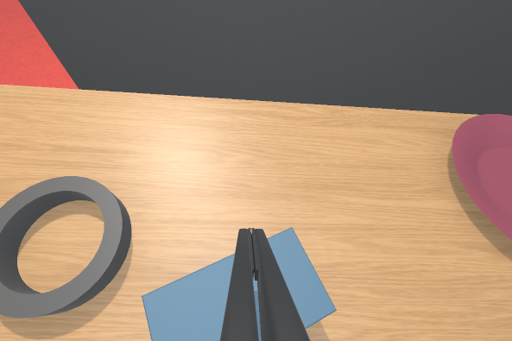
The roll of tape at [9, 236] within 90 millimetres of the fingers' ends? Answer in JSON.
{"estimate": false}
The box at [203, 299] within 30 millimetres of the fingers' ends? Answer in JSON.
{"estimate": false}
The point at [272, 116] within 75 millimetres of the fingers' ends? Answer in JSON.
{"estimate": false}
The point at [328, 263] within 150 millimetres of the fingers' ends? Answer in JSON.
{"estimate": true}
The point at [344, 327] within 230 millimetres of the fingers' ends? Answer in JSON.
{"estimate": true}
